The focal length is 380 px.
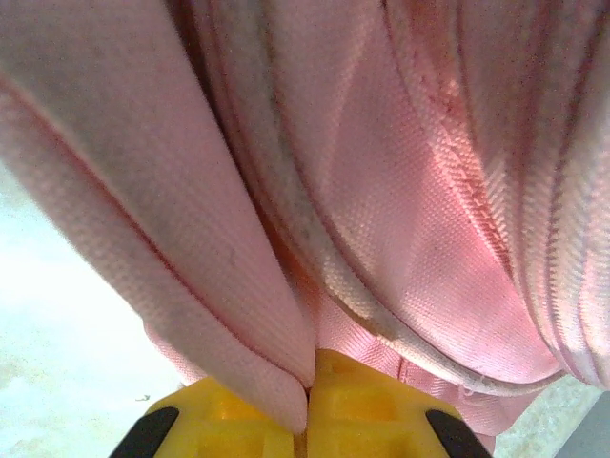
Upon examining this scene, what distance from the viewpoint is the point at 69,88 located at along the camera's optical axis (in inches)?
1.70

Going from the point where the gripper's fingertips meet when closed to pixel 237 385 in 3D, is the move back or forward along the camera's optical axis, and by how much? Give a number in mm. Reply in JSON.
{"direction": "back", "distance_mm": 35}

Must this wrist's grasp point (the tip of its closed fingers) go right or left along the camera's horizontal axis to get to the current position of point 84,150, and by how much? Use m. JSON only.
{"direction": "left", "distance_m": 0.027}

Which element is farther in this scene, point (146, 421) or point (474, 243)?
point (474, 243)

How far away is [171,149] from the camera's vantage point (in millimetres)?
51

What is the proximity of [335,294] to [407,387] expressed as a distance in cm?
2.2

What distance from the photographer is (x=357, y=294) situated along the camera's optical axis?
0.259ft

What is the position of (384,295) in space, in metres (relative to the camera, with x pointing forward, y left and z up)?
(0.083, -0.019, -0.014)

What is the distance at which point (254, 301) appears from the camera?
60 millimetres

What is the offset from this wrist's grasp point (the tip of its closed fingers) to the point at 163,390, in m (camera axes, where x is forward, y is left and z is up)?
(0.062, 0.057, -0.032)

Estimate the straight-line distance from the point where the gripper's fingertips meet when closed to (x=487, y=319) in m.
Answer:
0.053

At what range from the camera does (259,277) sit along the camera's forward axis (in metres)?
0.061

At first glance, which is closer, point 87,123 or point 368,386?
point 87,123

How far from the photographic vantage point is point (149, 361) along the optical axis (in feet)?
0.480

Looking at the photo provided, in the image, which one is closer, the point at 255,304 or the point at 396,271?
the point at 255,304

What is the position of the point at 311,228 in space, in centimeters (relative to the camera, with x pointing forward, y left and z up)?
(7.1, -0.2, 0.1)

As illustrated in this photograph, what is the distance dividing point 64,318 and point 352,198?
10.8 cm

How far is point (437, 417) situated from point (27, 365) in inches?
5.15

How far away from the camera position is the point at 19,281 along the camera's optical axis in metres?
0.112

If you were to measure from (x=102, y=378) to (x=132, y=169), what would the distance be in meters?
0.123

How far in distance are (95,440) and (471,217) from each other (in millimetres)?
163

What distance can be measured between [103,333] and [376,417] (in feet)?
0.342

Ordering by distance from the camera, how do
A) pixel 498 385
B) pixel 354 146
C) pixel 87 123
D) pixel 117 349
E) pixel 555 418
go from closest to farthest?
pixel 87 123, pixel 354 146, pixel 498 385, pixel 117 349, pixel 555 418

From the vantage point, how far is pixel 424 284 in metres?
0.089

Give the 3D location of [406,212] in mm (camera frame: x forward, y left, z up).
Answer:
(81, -23, 4)

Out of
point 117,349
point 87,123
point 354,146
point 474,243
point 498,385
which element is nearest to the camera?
point 87,123

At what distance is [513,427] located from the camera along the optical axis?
15.98 inches
